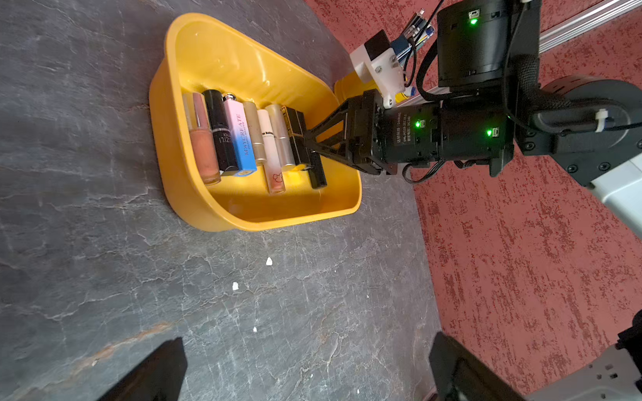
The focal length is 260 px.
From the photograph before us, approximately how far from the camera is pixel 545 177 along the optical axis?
692 millimetres

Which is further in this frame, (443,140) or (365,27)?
(365,27)

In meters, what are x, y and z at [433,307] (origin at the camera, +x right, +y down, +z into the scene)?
(0.293, 0.263, 0.695)

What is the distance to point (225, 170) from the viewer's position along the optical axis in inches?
9.29

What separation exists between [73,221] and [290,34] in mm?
405

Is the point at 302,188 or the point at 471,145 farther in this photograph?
the point at 302,188

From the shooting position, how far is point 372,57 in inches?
11.79

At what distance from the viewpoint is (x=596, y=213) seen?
628 mm

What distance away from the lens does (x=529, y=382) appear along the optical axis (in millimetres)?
640

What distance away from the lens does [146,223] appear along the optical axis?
0.19m

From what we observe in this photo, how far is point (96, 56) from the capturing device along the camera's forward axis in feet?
0.62

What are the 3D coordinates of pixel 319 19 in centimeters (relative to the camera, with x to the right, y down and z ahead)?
(-0.4, -35.4, 55.0)

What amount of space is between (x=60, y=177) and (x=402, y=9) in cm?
68.5

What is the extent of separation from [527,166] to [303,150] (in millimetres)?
683

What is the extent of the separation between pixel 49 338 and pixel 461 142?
321mm

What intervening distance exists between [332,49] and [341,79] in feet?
0.30

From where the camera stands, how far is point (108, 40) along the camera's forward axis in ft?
0.65

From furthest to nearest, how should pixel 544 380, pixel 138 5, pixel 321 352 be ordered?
pixel 544 380 → pixel 321 352 → pixel 138 5

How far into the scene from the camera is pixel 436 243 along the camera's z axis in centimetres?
81.1

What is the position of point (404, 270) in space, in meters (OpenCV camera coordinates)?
(0.187, 0.148, 0.595)

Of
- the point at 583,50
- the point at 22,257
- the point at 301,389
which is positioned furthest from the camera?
the point at 583,50

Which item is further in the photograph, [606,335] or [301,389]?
[606,335]

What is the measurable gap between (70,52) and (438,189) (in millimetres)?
856
